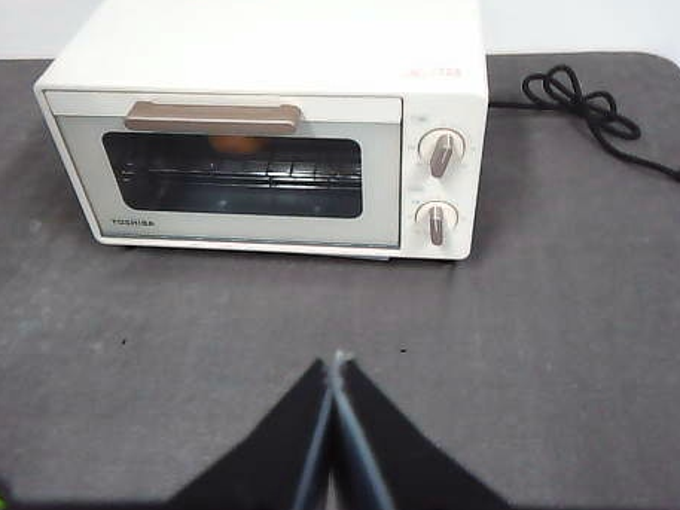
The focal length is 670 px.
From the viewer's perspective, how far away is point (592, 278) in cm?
64.1

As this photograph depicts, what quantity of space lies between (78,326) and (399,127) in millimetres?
341

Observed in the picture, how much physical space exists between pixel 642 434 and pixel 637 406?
1.01 inches

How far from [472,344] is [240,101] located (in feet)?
0.936

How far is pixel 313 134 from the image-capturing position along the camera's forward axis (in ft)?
1.784

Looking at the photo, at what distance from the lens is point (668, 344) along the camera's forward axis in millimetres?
582

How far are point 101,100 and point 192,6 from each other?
0.482 ft

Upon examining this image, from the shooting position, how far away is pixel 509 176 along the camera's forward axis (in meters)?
0.756

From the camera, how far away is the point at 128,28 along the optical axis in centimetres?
59.5

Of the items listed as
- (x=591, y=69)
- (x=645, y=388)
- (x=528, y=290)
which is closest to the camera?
(x=645, y=388)

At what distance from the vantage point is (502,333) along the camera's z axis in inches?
23.49

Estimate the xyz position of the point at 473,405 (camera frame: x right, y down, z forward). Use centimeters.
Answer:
(10.8, 12.2, 54.5)

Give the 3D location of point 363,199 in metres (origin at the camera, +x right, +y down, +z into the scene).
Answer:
(0.021, -0.049, 0.591)

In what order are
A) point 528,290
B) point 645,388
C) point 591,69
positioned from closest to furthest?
point 645,388 → point 528,290 → point 591,69

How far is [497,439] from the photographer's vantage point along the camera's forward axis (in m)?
0.522

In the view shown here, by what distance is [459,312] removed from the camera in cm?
61.5

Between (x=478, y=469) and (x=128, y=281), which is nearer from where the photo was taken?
(x=478, y=469)

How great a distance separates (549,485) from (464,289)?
0.654ft

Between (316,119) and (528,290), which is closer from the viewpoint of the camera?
(316,119)

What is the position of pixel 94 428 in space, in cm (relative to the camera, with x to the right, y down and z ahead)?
(-19.5, 13.8, 53.7)

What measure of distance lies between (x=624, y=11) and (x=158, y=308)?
72.7 cm

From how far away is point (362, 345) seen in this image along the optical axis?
59.1cm
